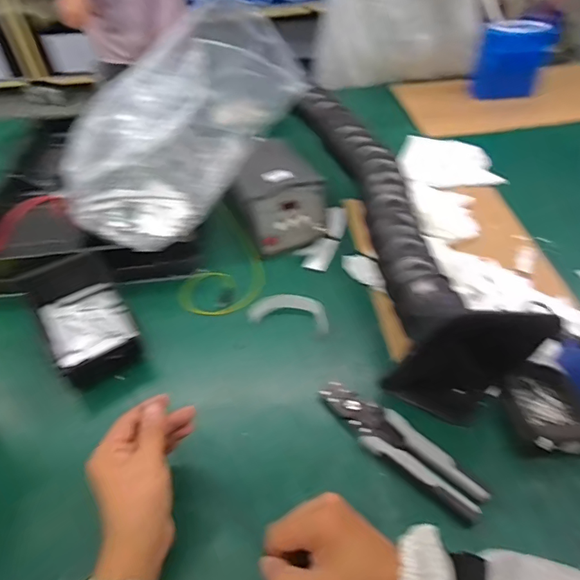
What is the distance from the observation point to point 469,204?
0.752m

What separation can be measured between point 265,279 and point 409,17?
0.737m

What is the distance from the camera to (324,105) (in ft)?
2.594

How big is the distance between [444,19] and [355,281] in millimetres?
720

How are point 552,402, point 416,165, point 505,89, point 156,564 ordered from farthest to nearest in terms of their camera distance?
point 505,89 → point 416,165 → point 552,402 → point 156,564

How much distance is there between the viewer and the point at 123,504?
0.372m

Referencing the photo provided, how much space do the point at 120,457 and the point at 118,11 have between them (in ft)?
5.158

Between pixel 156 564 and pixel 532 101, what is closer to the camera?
pixel 156 564

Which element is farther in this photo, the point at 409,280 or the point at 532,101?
the point at 532,101

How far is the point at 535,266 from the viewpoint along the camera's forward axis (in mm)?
657

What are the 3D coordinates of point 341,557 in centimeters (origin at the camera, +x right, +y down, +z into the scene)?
(3.9, 19.9, 33.3)

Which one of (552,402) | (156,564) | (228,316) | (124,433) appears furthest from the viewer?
(228,316)

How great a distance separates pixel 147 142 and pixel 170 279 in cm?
19.2

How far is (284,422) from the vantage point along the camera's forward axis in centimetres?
49.8

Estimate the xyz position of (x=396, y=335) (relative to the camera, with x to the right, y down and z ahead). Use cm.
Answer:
(13.4, 5.8, 56.2)

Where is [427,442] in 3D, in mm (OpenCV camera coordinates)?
(144, 160, 468)

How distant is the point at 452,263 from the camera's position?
60.6cm

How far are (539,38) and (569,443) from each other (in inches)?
34.13

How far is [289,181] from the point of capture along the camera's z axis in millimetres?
669

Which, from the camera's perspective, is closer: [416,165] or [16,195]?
[16,195]

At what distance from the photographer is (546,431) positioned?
18.08 inches

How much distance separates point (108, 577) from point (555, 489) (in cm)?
41.3

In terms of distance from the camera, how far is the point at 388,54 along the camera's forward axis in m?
1.041
